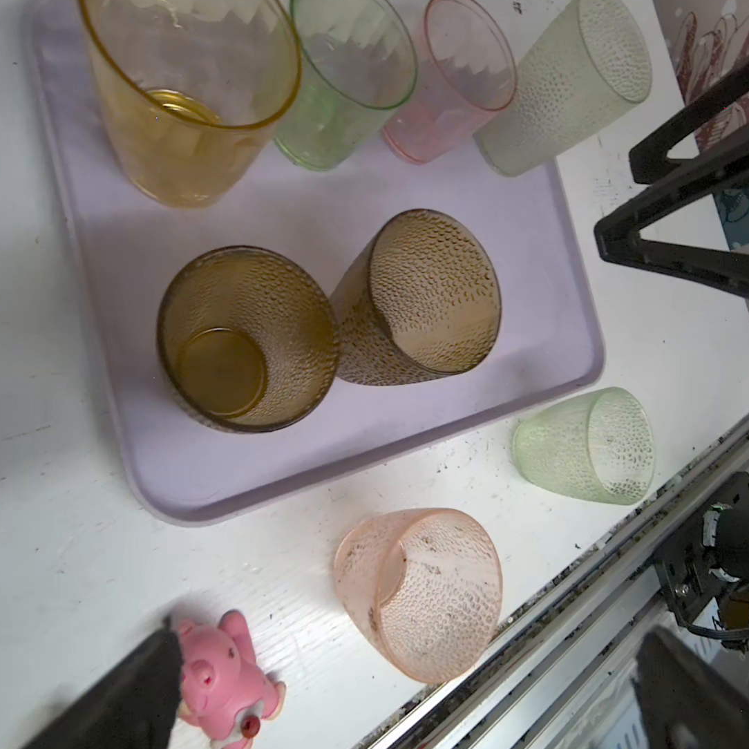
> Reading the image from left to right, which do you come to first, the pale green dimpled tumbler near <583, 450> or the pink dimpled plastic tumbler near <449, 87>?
the pink dimpled plastic tumbler
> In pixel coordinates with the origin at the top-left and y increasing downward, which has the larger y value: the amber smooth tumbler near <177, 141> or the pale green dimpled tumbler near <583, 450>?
the pale green dimpled tumbler
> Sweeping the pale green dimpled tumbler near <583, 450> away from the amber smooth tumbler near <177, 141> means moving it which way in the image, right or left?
right
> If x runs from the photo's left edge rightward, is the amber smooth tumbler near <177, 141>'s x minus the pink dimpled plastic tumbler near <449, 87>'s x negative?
yes
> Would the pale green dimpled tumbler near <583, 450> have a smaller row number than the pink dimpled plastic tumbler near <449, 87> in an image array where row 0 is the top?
no
